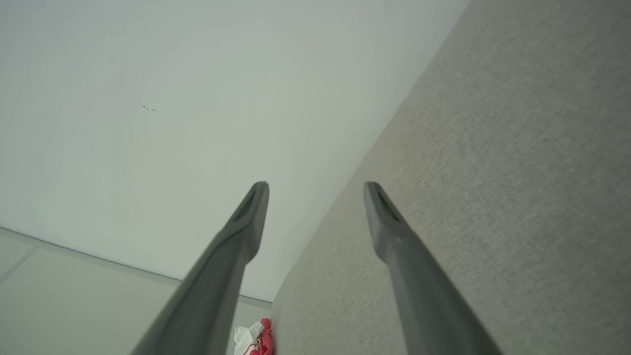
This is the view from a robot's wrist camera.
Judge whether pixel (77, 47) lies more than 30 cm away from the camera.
yes
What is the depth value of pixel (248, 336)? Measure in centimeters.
The depth is 55.6 cm.
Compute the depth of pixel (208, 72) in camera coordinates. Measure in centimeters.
Looks like 58.1 cm.
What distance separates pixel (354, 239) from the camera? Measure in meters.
0.355 m from the camera.
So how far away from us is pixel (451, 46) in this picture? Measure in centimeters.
31.8 cm.
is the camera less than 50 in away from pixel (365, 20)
yes
